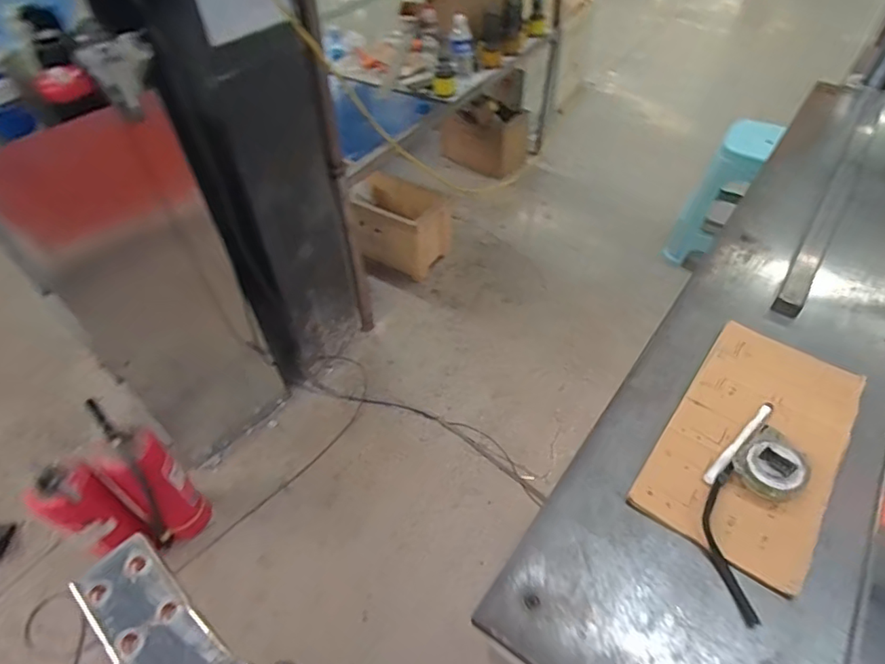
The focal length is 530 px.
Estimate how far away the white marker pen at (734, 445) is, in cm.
59.2
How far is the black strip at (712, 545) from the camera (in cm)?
52.7
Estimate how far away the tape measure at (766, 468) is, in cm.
56.2
